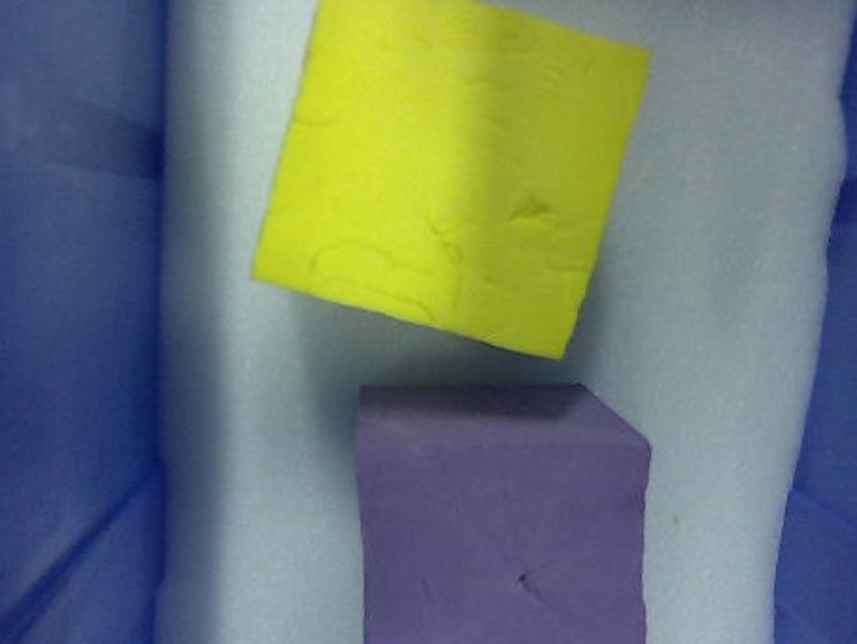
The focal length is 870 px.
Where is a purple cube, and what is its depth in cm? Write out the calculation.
Location: (504, 558)
Edges: (366, 560), (643, 557)
Size in the image = √((643 − 366)² + (560 − 557)²) = 277 px
Actual size ≈ 5.5 cm
Distance from the camera = focal length × actual size / size in the image = 870 × 5.5 / 277 = 17.3 cm
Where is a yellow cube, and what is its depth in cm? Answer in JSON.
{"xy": [448, 159], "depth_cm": 16.0}
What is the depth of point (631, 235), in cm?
22.5
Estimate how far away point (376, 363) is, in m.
0.226
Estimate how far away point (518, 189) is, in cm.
16.1
